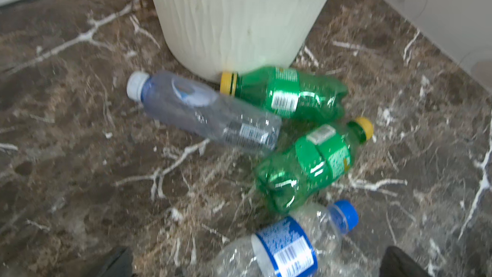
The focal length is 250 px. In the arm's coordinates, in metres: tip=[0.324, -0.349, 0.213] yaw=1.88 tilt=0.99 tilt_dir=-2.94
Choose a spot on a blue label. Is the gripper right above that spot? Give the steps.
Blue label: pixel (273, 258)
Spot straight below the gripper: (226, 268)
Offset right in the image ≈ 0.040 m
Offset up in the image ≈ 0.007 m
Image right, in the arm's axes = (cos(yaw), sin(yaw)) = (cos(1.88), sin(1.88)) = (-0.304, 0.953)
Image up, in the arm's axes = (-sin(yaw), cos(yaw)) = (-0.953, -0.304)
Move = offset right · image right + offset up · image up = 0.040 · (-0.304, 0.953) + 0.007 · (-0.953, -0.304) = (-0.019, 0.036) m
New position = tip + move = (0.324, -0.349) + (-0.019, 0.036) = (0.305, -0.313) m
Length of the move = √((-0.019)² + 0.036²) = 0.041 m
Lined up (within 0.02 m)? 0.041 ≥ 0.02, so no
